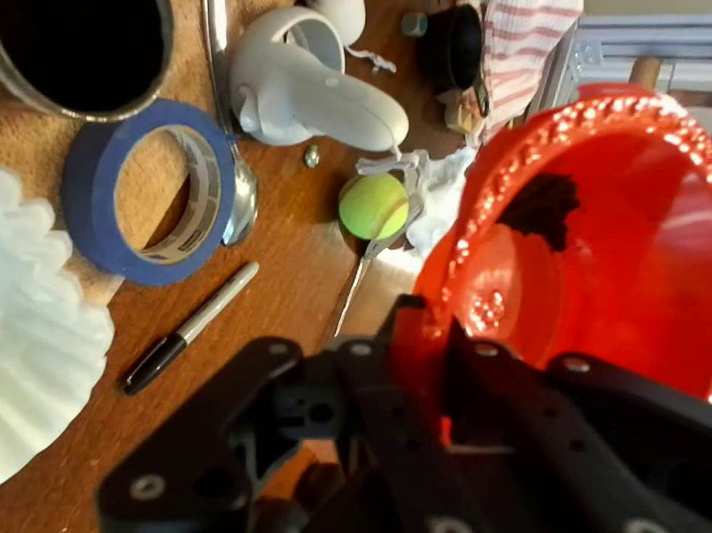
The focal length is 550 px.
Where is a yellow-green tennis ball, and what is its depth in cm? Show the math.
Position in the image: (373, 206)
Endpoints: (338, 207), (408, 207)
Span in the image = 408 − 338 = 70 px
Actual span ≈ 6.4 cm
Depth = focal length × actual span / span in the image = 550 × 6.4 / 70 = 50.3 cm
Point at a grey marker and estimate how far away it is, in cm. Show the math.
Position in the image: (195, 326)
Endpoints: (123, 392), (253, 262)
Span in the image = √((253 − 123)² + (392 − 262)²) = 184 px
Actual span ≈ 13.2 cm
Depth = focal length × actual span / span in the image = 550 × 13.2 / 184 = 39.5 cm
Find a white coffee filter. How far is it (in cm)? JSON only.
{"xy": [33, 326], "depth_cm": 26.3}
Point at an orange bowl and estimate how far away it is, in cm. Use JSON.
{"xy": [653, 274], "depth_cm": 18.6}
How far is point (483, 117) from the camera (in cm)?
67.8
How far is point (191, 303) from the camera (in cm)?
38.6
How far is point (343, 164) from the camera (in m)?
0.496
